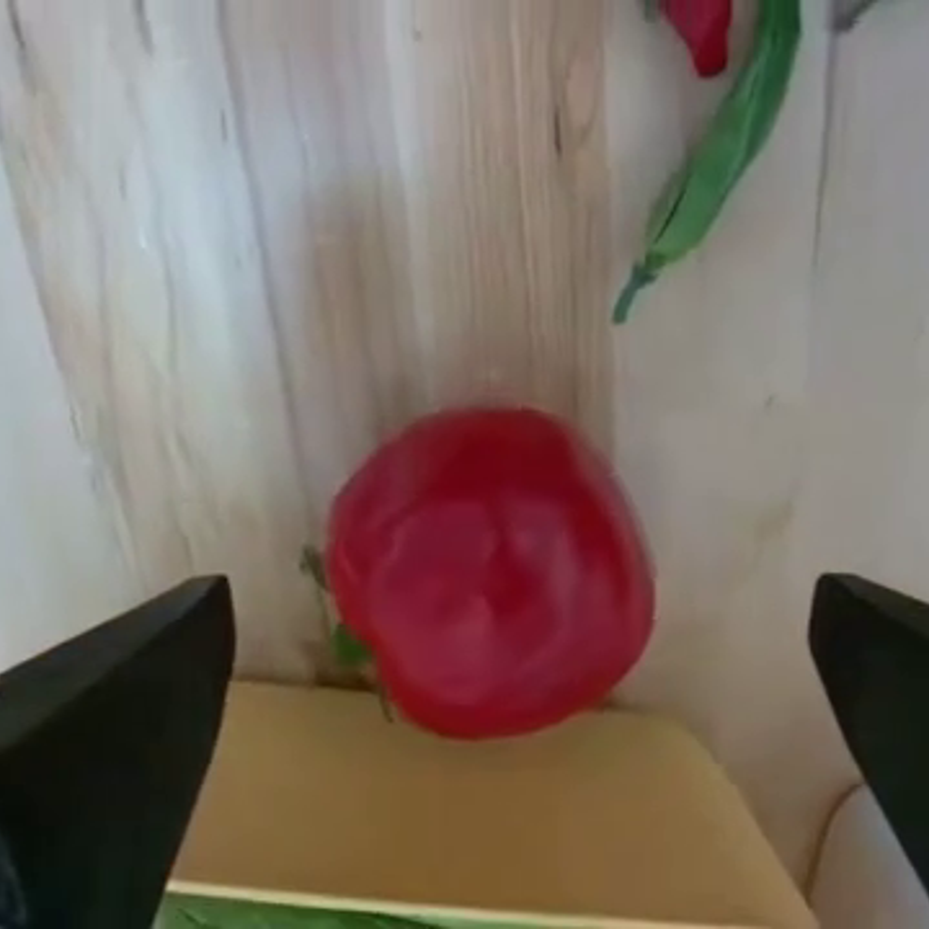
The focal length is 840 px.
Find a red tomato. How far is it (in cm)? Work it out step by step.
Location: (486, 566)
Edges: (354, 633), (626, 508)
Apparent size = sqrt((626 - 354)**2 + (633 - 508)**2) = 299 px
True size ~ 5.9 cm
Depth = focal length * true size / apparent size = 840 * 5.9 / 299 = 16.6 cm
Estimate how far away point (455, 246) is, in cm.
18.5
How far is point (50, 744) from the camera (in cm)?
6.7
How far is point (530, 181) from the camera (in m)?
0.18
